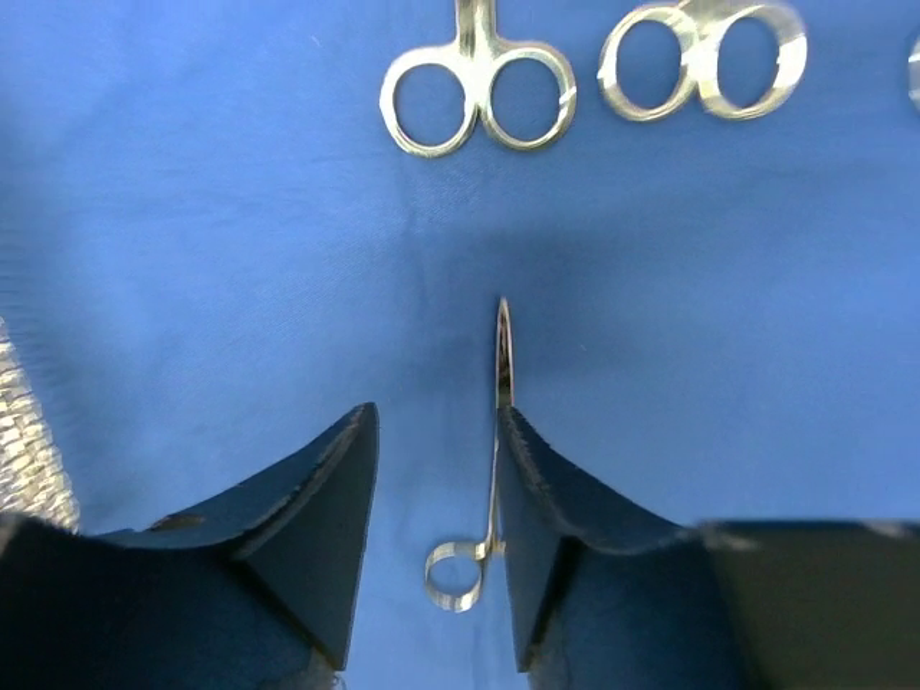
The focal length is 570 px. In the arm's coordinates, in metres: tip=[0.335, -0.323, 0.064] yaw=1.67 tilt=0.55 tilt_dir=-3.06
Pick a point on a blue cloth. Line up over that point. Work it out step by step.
Blue cloth: at (235, 266)
Spot straight below the gripper: (442, 363)
Error right in the picture: about -0.064 m
Error up in the picture: about 0.032 m
Picture right, in the arm's axes = (cos(yaw), sin(yaw)) = (cos(1.67), sin(1.67)) = (-0.099, 0.995)
Picture up, in the arm's axes = (-sin(yaw), cos(yaw)) = (-0.995, -0.099)
Move = error right * picture right + error up * picture up = -0.064 * (-0.099, 0.995) + 0.032 * (-0.995, -0.099) = (-0.026, -0.067) m
New position = tip + move = (0.335, -0.323) + (-0.026, -0.067) = (0.309, -0.390) m
Distance to move = sqrt((-0.026)^2 + (-0.067)^2) = 0.072 m
Lined up to begin with (within 0.02 m)? 0.072 >= 0.02, so no
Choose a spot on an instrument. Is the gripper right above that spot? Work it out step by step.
Instrument: at (477, 53)
Spot straight below the gripper: (442, 363)
Error right in the picture: about 0.010 m
Error up in the picture: about 0.091 m
Picture right, in the arm's axes = (cos(yaw), sin(yaw)) = (cos(1.67), sin(1.67)) = (-0.099, 0.995)
Picture up, in the arm's axes = (-sin(yaw), cos(yaw)) = (-0.995, -0.099)
Move = error right * picture right + error up * picture up = 0.010 * (-0.099, 0.995) + 0.091 * (-0.995, -0.099) = (-0.092, 0.001) m
New position = tip + move = (0.335, -0.323) + (-0.092, 0.001) = (0.243, -0.322) m
Distance to move = sqrt((-0.092)^2 + 0.001^2) = 0.092 m
Lined up (within 0.02 m)? 0.092 >= 0.02, so no
